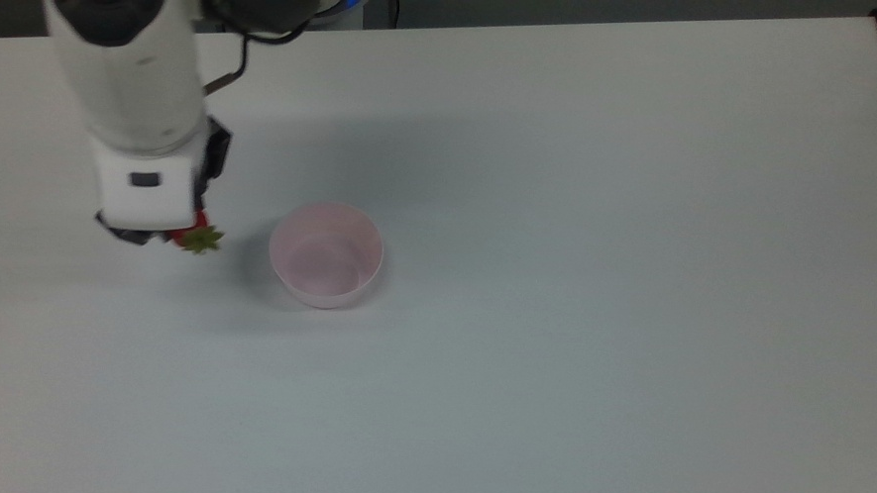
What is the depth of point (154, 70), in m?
0.522
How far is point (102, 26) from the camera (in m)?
0.496
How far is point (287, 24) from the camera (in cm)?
59.6
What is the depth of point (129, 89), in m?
0.530
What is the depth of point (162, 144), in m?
0.607
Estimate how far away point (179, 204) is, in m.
0.629
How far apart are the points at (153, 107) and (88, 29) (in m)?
0.068
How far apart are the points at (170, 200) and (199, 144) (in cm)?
4.7
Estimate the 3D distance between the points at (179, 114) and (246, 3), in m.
0.084
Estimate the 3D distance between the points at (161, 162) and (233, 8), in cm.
11.7
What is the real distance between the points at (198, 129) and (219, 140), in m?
0.138
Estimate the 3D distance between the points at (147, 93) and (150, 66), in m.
0.024
